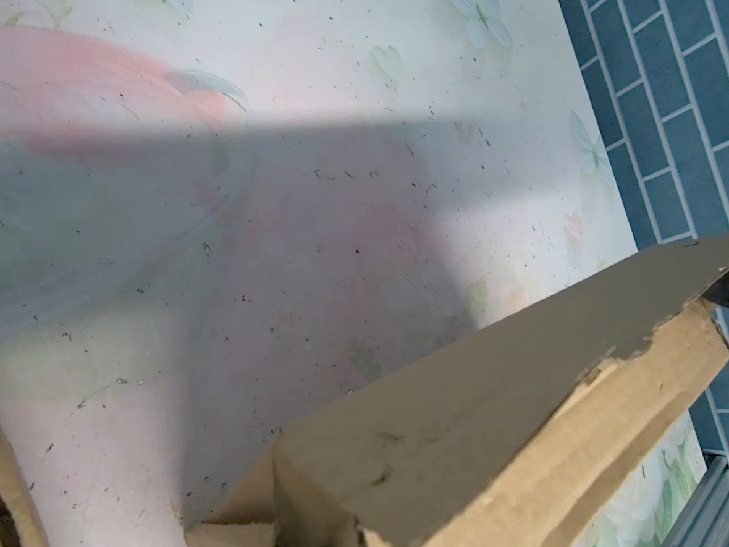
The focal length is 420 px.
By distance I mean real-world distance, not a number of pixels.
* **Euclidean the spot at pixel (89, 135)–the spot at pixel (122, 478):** 180 mm
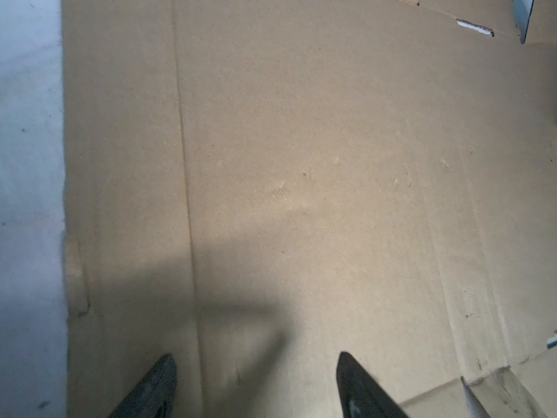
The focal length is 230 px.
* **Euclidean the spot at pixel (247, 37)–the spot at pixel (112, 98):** 87 mm
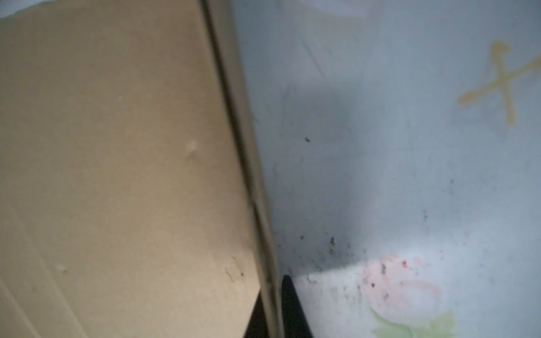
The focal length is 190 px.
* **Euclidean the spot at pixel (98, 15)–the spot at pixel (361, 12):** 98 mm
